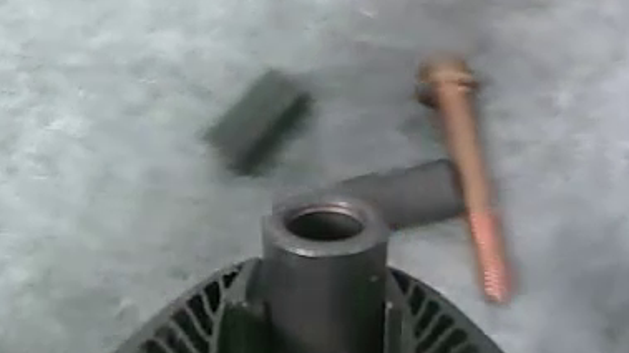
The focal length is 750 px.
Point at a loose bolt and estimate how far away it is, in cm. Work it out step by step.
Position in the image: (465, 163)
Opposite edges: (442, 58), (510, 294)
Size in pixels = √((510 - 442)² + (294 - 58)²) = 246 px
Physical size ≈ 7.4 cm
Depth = focal length × physical size / size in pixels = 750 × 7.4 / 246 = 22.6 cm
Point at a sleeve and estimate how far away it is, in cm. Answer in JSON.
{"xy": [319, 337], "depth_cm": 11.6}
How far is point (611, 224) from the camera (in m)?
0.221
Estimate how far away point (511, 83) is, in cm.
24.2
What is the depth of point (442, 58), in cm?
23.3
